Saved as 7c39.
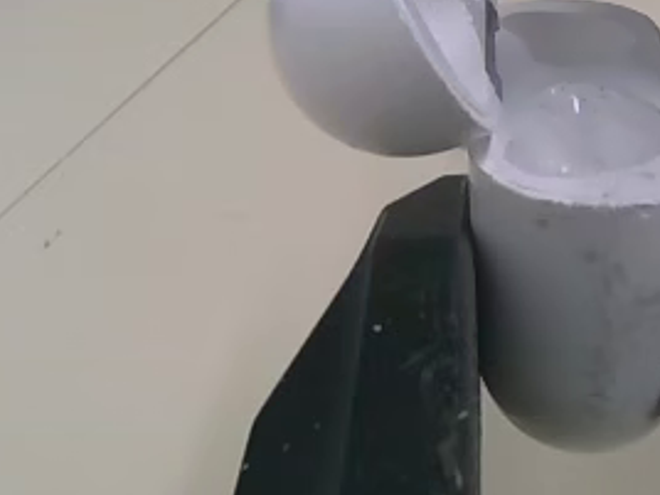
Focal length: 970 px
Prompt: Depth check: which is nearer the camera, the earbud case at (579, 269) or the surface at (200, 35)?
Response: The earbud case at (579, 269).

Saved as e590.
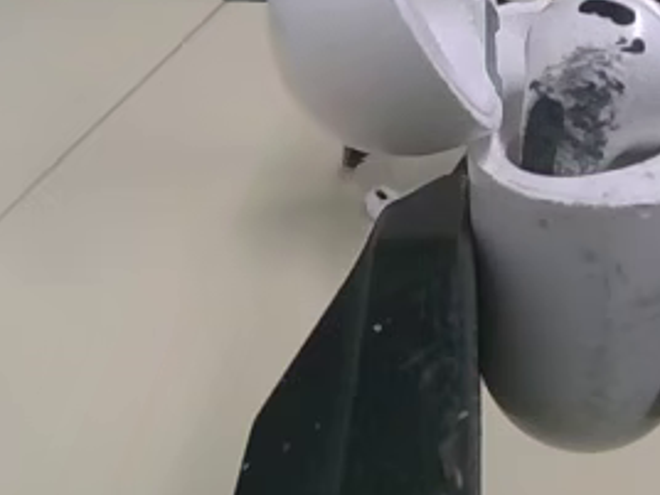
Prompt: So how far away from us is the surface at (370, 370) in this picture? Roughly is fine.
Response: 7 cm.

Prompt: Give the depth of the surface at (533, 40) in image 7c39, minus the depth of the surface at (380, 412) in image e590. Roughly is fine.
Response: 2 cm.

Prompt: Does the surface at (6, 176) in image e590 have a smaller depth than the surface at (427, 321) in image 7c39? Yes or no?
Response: No.

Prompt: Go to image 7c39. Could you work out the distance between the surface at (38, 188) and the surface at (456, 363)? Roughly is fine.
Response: 29 cm.

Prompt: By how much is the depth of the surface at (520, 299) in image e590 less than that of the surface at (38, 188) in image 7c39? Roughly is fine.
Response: 27 cm.

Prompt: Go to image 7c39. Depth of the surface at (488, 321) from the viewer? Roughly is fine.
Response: 8 cm.

